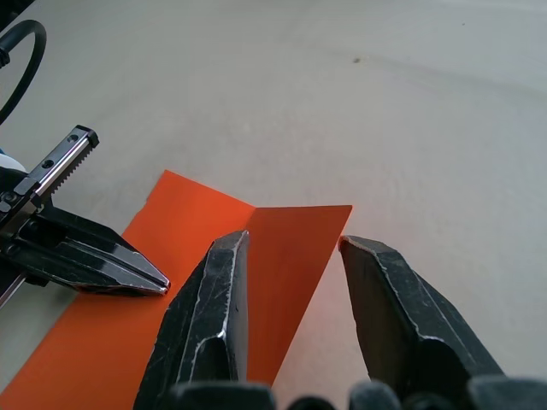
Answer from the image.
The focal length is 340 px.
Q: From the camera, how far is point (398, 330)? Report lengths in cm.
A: ~6.4 cm
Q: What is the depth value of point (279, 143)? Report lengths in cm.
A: ~18.2 cm
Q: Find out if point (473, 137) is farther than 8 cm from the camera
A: yes
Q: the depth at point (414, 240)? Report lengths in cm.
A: ~13.1 cm
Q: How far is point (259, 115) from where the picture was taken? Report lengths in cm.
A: ~19.8 cm
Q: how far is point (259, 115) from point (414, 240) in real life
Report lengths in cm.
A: ~11.4 cm
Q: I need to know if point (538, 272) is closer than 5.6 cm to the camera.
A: no
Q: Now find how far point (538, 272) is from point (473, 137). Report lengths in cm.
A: ~6.0 cm
